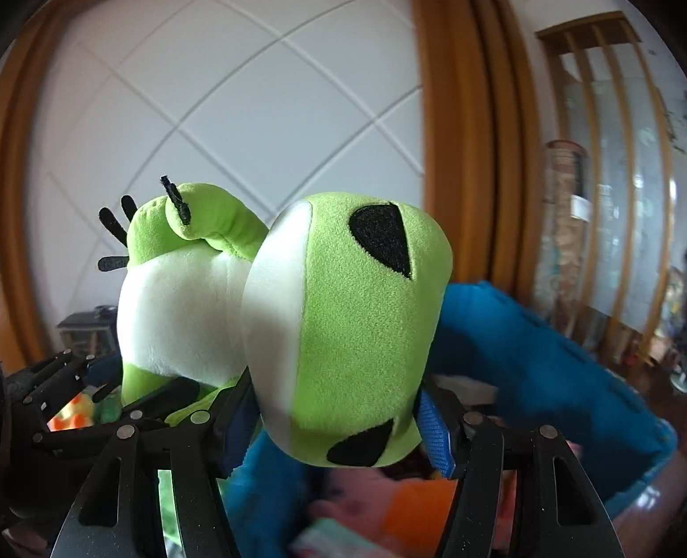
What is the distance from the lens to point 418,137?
0.768 m

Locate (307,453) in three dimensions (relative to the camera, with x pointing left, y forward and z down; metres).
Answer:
(0.014, 0.094, 0.071)

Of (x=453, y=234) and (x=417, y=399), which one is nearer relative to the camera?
(x=417, y=399)

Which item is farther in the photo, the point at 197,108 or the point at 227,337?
the point at 197,108

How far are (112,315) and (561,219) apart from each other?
1.668 m

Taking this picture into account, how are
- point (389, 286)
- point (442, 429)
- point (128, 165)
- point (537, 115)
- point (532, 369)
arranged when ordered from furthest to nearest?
point (537, 115)
point (128, 165)
point (532, 369)
point (389, 286)
point (442, 429)

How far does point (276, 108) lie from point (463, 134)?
0.549m

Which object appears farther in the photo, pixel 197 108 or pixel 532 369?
pixel 197 108

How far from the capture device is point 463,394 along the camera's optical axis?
1.457ft

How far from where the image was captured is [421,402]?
93mm

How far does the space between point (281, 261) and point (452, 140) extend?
0.787 metres

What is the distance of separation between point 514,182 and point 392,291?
0.891 meters

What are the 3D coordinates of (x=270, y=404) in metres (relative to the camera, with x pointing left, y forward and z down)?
(0.027, 0.093, 0.047)

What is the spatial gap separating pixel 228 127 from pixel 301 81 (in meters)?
0.252

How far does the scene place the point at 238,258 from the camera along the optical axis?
131mm

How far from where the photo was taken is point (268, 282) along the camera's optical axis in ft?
0.308

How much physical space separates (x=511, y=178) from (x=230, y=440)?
3.102ft

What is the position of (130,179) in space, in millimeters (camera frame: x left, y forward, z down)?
(634, 593, -309)

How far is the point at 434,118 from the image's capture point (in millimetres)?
652

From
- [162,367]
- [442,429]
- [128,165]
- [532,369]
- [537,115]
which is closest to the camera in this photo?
[442,429]

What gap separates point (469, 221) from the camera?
729 mm

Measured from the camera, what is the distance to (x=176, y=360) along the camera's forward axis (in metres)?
0.120

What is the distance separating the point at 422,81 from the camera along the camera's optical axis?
642mm
